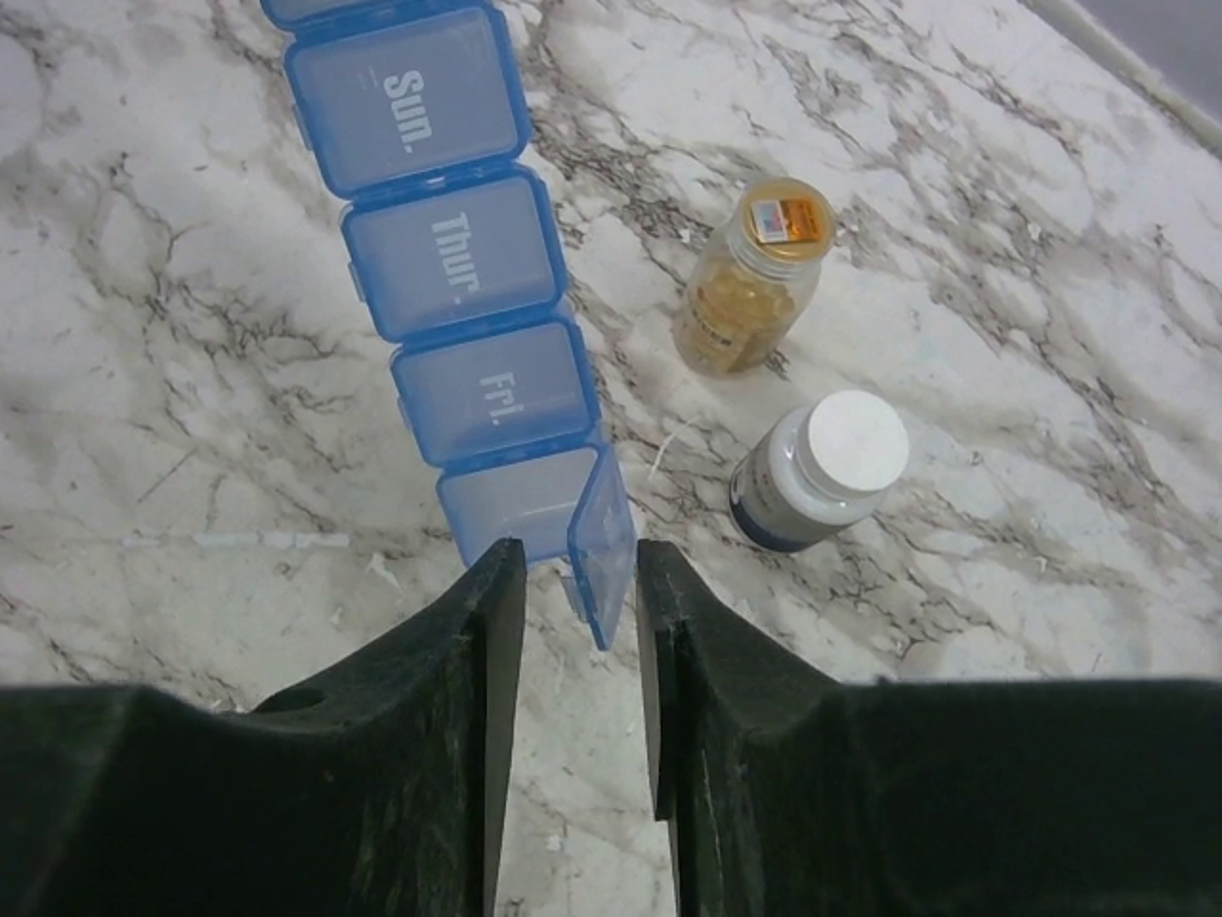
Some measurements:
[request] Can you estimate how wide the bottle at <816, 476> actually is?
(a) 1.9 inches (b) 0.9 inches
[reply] (a) 1.9 inches
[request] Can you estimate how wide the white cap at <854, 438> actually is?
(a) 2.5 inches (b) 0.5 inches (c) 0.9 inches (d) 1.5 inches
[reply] (d) 1.5 inches
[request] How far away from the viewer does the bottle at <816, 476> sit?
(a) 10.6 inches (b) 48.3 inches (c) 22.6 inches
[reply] (a) 10.6 inches
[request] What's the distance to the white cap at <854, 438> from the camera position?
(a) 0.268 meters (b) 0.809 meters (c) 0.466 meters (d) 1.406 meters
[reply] (a) 0.268 meters
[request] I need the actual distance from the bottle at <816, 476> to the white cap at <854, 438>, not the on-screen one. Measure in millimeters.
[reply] 19 millimeters.
